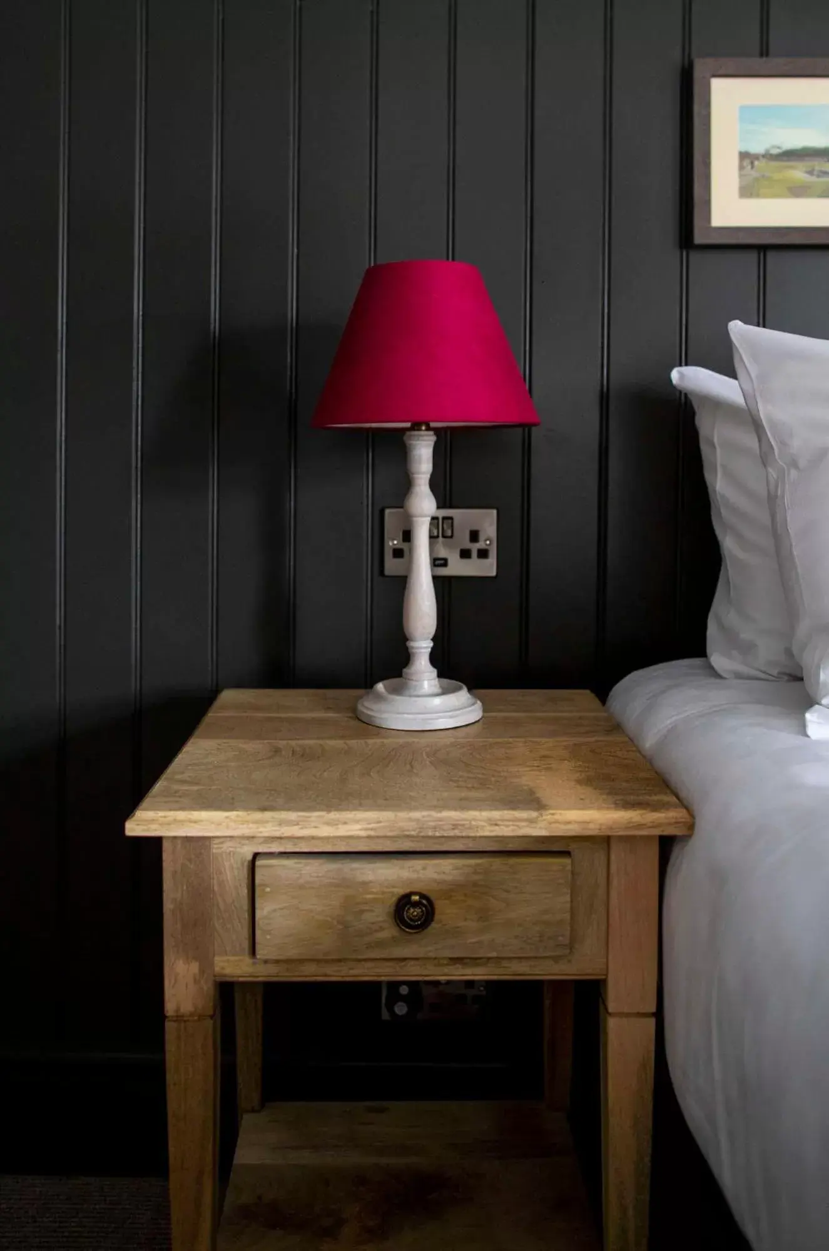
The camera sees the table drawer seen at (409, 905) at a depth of 1.57 m.
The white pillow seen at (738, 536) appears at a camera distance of 1.87 m.
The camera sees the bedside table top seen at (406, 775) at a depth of 1.64 m.
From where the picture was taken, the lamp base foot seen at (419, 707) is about 1.82 m away.
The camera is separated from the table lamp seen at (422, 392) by 1.71 m.
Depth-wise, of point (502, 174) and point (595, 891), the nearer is point (595, 891).
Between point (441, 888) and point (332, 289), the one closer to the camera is point (441, 888).
